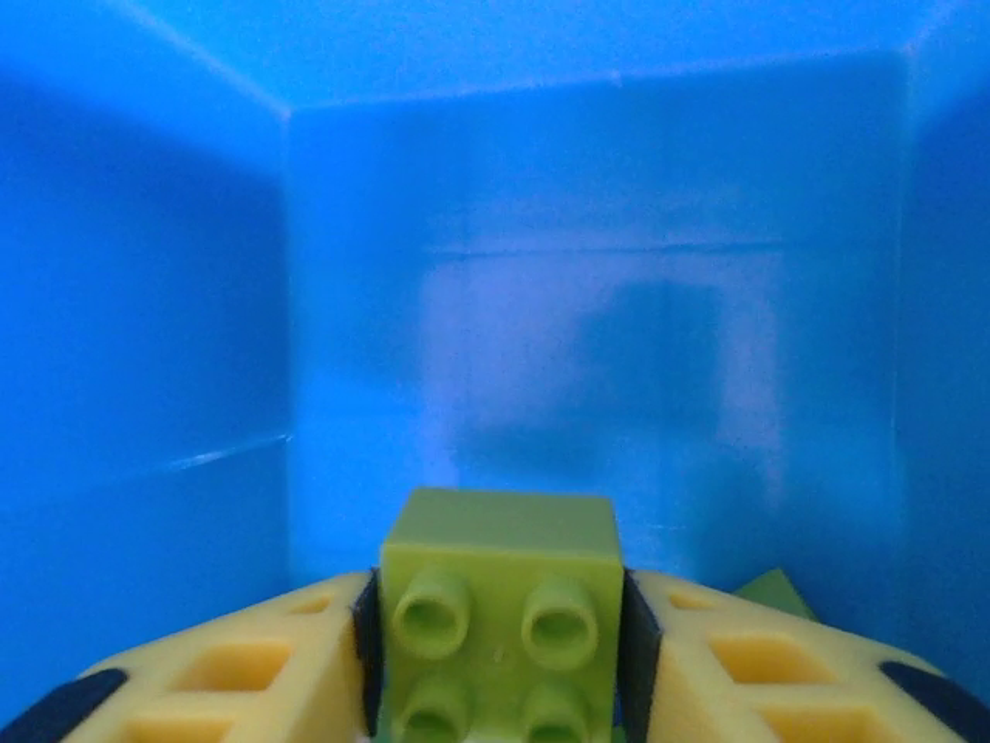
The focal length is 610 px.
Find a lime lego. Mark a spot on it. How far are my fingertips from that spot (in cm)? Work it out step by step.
Where the fingertips would meet: at (497, 603), depth ≈ 9.3 cm
Lime lego: at (498, 595), depth ≈ 8.1 cm
Forward = object depth - fingertip depth = 8.1 - 9.3 = -1.2 cm
Right of the fingertips ≈ 0.0 cm
Down from the fingertips ≈ -0.5 cm
Distance = sqrt(forward^2 + right^2 + down^2) = sqrt((-1.2)^2 + 0.0^2 + (-0.5)^2) = 1.3 cm
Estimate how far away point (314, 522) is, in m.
0.14
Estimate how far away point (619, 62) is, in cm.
11.4
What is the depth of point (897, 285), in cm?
11.0
